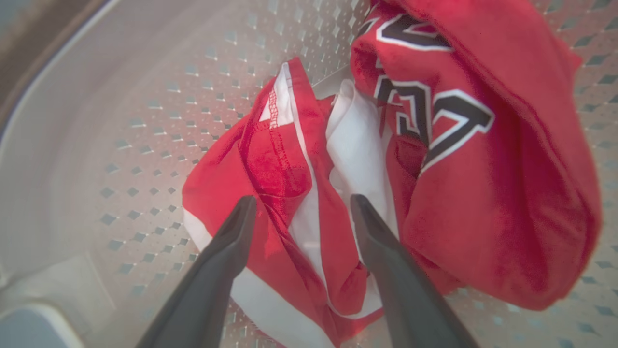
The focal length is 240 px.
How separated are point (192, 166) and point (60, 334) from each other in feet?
0.340

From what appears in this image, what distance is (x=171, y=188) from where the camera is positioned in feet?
0.523

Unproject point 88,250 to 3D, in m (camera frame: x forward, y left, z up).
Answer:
(0.114, 0.110, -0.041)

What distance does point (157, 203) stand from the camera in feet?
0.503

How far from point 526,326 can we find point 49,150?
0.810 ft

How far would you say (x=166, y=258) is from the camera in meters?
0.157

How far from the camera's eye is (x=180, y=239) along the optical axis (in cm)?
17.1

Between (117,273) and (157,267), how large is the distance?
0.083 feet

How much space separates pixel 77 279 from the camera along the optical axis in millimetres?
107

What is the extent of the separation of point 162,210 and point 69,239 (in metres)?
0.055

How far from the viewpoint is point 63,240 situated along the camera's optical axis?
0.338 feet

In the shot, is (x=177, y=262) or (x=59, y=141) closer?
(x=59, y=141)

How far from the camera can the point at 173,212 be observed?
167 mm

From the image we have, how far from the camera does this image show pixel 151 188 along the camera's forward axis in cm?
14.5

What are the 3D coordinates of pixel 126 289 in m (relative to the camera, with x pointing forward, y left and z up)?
(0.128, 0.101, -0.067)

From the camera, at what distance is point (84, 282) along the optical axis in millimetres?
109

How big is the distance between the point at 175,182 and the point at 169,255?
5.0 cm

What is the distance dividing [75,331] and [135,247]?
4.8cm

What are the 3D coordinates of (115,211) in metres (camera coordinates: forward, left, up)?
(0.127, 0.106, -0.024)
